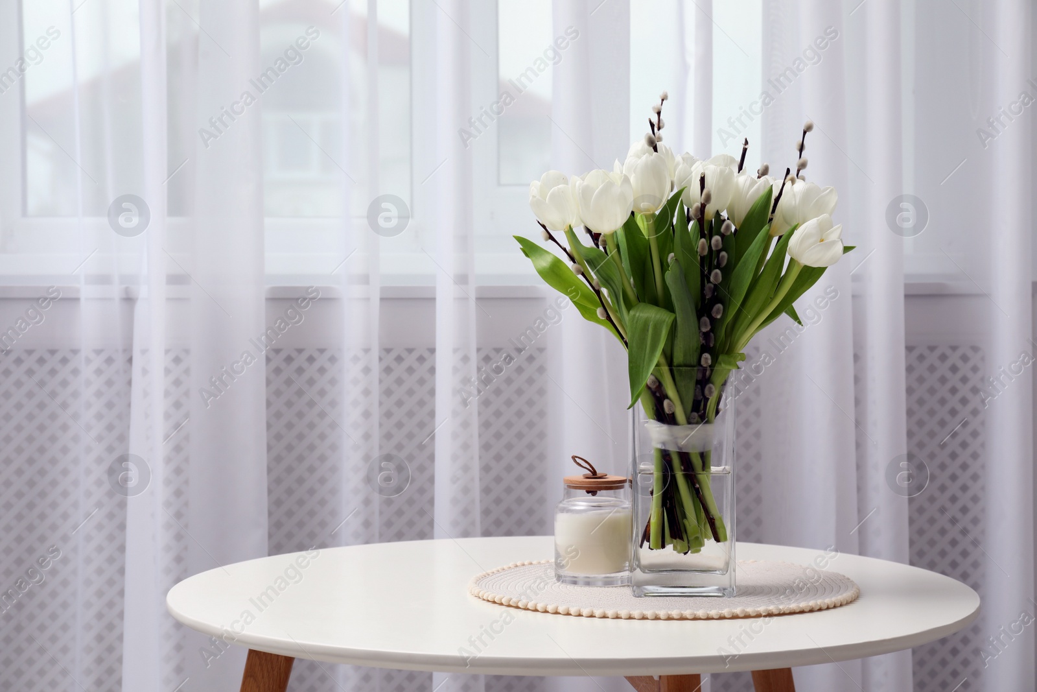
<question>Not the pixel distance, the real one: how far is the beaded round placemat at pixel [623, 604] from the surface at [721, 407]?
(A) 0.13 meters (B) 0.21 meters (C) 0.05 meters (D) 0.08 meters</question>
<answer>(B) 0.21 meters</answer>
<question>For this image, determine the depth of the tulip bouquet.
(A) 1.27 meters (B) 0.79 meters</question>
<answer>(A) 1.27 meters</answer>
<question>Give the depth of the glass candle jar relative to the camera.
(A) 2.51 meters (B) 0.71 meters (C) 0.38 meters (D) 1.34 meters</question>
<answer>(D) 1.34 meters</answer>
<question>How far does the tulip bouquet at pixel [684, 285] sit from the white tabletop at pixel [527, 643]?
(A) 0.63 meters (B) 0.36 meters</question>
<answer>(B) 0.36 meters</answer>
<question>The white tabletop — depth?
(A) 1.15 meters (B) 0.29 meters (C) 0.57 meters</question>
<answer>(A) 1.15 meters</answer>
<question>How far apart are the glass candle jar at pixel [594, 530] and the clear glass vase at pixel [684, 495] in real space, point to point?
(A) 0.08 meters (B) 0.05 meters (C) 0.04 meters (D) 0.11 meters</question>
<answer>(D) 0.11 meters</answer>
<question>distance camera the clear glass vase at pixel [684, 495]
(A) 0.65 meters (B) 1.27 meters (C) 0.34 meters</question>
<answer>(B) 1.27 meters</answer>
